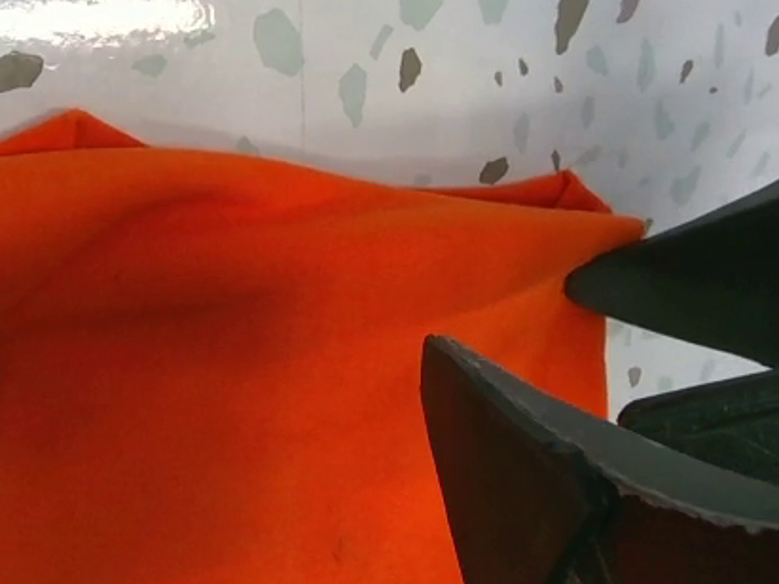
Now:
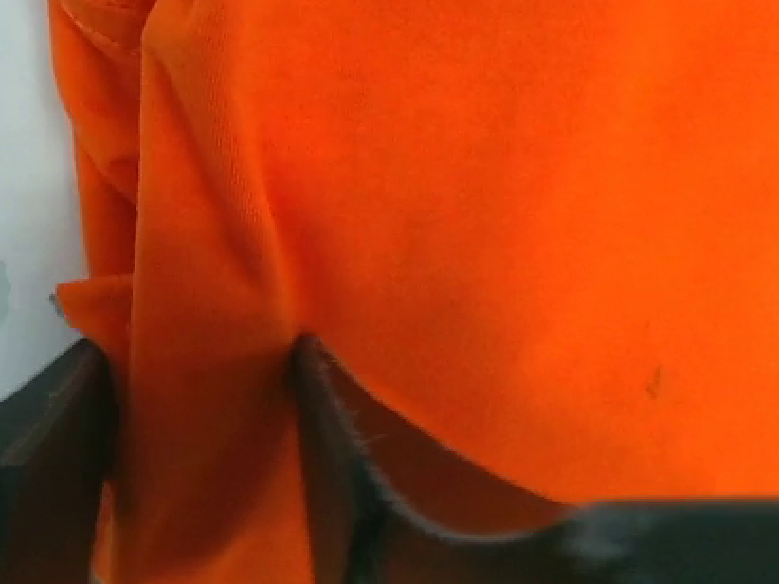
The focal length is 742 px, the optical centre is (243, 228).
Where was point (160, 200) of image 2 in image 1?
out of view
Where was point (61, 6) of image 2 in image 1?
out of view
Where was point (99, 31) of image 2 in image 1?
out of view
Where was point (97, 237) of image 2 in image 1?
out of view
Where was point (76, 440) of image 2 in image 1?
on the gripper
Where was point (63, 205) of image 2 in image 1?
out of view
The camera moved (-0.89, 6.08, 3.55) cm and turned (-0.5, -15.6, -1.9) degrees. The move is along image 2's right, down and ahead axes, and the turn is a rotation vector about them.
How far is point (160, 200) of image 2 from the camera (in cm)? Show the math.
Same point in image 1: out of view, so can't triangulate
Estimated depth ≈ 12.4 cm
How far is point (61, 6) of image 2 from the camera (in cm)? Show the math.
Same point in image 1: out of view, so can't triangulate
Estimated depth ≈ 13.1 cm
